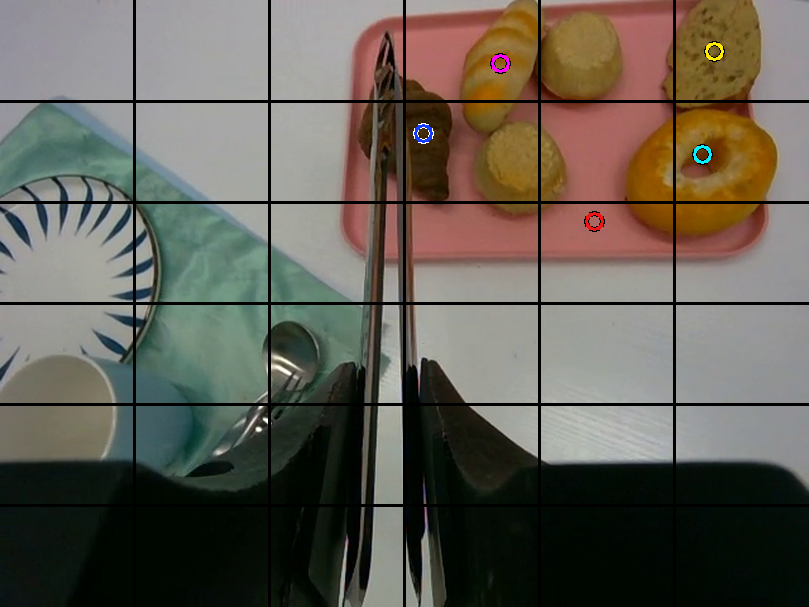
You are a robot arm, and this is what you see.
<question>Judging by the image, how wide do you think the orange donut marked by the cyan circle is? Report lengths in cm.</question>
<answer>9.8 centimeters</answer>
